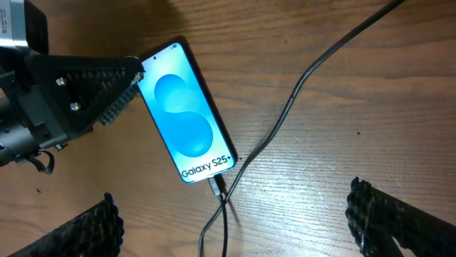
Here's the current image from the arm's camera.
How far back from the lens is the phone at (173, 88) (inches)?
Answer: roughly 10.5 in
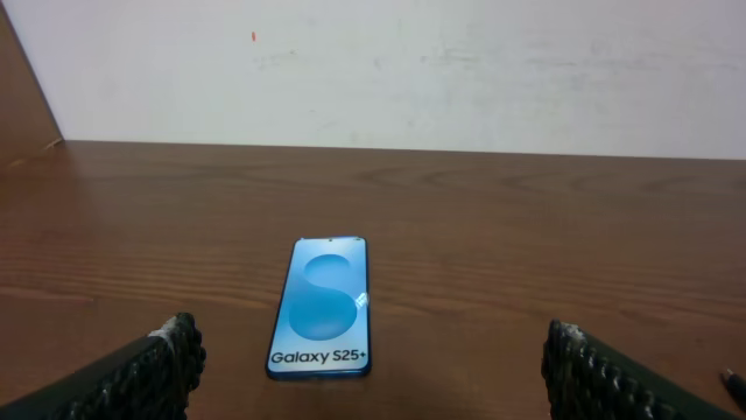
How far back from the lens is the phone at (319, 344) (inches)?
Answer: roughly 11.1 in
